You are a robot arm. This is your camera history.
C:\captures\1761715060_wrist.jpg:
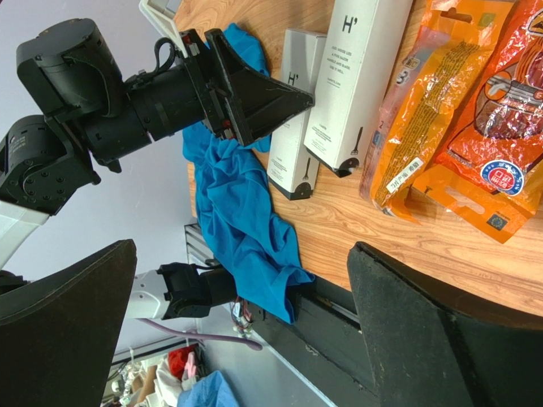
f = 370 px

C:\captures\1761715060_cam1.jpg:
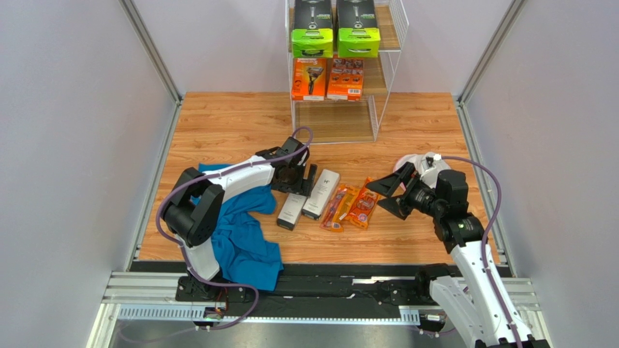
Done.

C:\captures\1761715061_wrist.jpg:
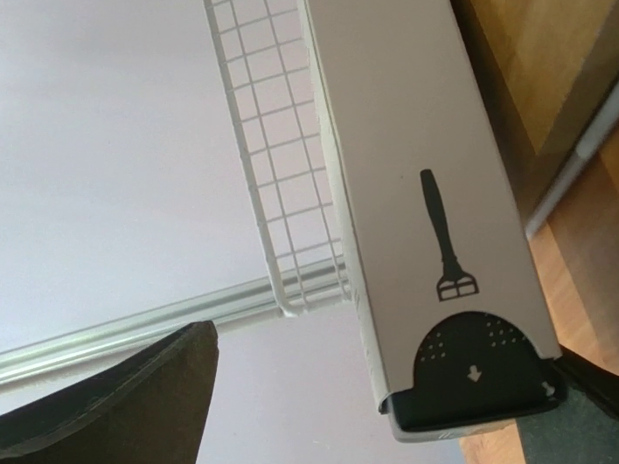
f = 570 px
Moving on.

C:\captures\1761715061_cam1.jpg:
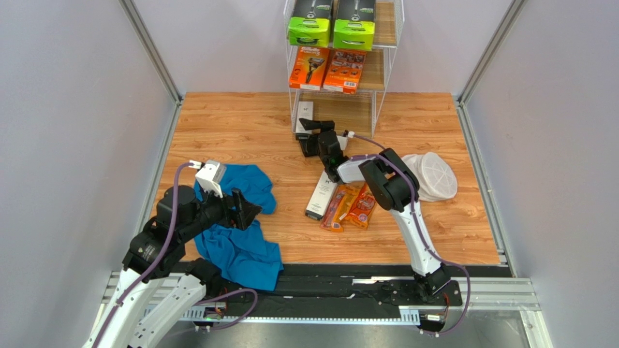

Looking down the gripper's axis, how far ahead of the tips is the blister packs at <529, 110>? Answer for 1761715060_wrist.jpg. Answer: roughly 8.5 centimeters
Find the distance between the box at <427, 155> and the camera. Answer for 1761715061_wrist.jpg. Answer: roughly 12.2 centimeters
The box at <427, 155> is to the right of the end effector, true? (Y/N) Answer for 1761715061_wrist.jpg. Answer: Y
